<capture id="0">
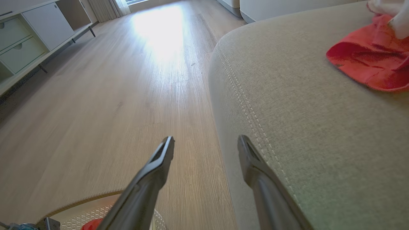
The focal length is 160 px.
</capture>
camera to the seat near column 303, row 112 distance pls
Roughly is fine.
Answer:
Depth: 6 inches.
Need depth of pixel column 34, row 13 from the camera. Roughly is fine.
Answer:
47 inches from the camera.
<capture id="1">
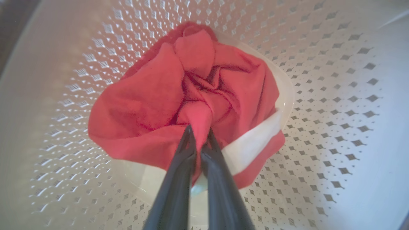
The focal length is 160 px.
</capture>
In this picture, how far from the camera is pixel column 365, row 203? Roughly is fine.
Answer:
The camera is 4 inches from pixel column 365, row 203.
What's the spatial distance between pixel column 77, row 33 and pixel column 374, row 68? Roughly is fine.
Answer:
The distance is about 8 inches.
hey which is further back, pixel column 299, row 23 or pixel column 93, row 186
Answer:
Pixel column 93, row 186, I'd say.
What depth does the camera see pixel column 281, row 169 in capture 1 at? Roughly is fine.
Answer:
About 7 inches.
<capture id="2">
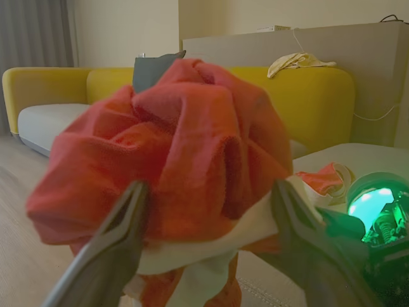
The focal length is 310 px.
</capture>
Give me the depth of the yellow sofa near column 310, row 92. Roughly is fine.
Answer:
Somewhere near 52 inches.
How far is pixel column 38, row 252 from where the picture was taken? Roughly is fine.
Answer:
Roughly 44 inches.
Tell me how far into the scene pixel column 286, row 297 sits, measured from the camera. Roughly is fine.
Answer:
Its depth is about 17 inches.
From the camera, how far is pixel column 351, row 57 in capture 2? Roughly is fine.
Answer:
Maybe 56 inches.
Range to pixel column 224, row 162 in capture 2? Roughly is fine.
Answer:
Approximately 4 inches.
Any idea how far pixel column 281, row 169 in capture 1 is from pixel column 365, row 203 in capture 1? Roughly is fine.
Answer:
approx 3 inches
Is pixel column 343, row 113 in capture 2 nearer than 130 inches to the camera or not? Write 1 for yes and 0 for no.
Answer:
1
